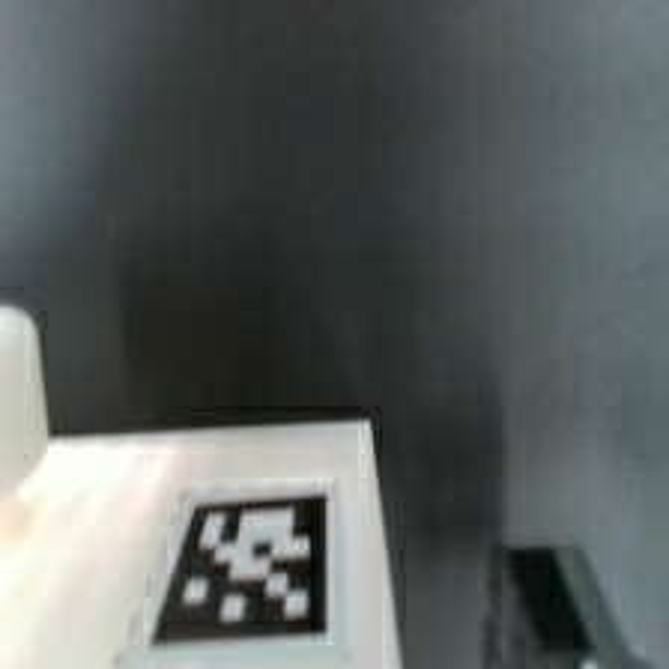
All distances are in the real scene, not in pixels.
The distance of the spot at column 613, row 273 from the spot at column 150, row 132 is about 8.2 centimeters.
Between the spot at column 613, row 273 and the spot at column 327, row 565, the lens is nearest to the spot at column 327, row 565.
The camera sees the spot at column 321, row 240 at a depth of 8.3 centimeters.
The spot at column 506, row 327 and the spot at column 321, row 240 are 3.5 centimeters apart.
The spot at column 524, row 422 has a depth from the camera of 8.9 centimeters.
The spot at column 524, row 422 and the spot at column 327, row 565 are 4.5 centimeters apart.
